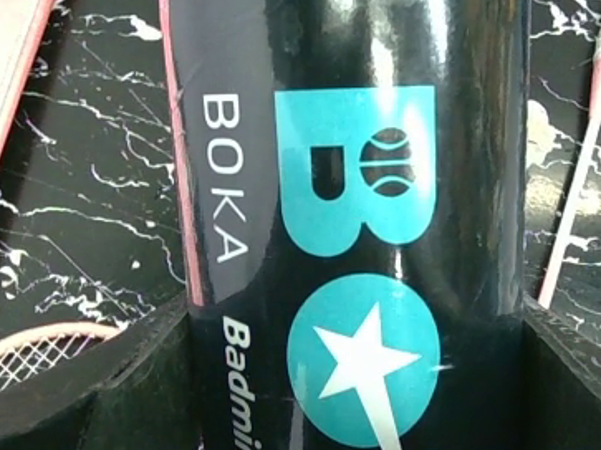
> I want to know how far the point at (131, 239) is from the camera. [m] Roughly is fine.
0.41
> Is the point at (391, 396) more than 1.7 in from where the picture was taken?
yes
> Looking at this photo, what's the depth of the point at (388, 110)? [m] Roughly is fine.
0.09
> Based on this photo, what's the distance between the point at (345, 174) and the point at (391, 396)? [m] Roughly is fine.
0.04
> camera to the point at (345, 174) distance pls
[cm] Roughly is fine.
9
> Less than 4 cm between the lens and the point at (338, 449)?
no
